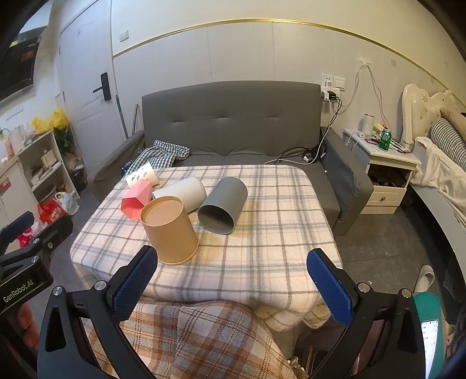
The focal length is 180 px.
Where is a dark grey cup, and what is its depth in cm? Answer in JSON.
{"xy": [229, 199], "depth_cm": 31.5}
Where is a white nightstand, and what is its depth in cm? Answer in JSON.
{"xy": [386, 171], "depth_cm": 91.0}
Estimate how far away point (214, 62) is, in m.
0.890
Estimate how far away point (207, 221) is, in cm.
34.3
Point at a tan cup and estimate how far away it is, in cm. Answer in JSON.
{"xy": [167, 224], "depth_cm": 24.0}
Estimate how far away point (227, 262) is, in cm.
28.3
